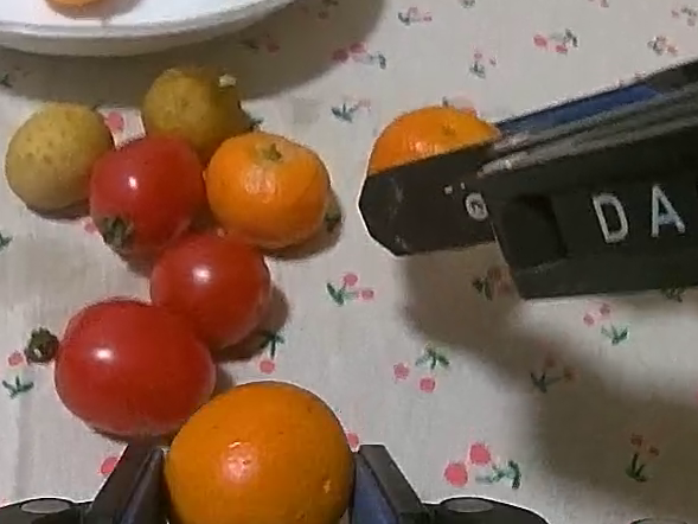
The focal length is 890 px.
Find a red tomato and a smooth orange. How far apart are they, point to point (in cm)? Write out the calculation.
Red tomato: pixel (130, 365), depth ≈ 18.8 cm
Smooth orange: pixel (268, 189), depth ≈ 22.7 cm
Difference across the image ≈ 5.1 cm
Depth difference = 22.7 - 18.8 = 3.9 cm
Straight-line distance = √(difference across the image² + depth difference²) = √(5.1² + 3.9²) = 6.4 cm
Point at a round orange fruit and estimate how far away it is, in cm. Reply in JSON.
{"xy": [255, 472], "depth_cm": 13.7}
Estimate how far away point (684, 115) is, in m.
0.094
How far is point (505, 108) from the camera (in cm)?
28.9
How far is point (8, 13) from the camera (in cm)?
28.5
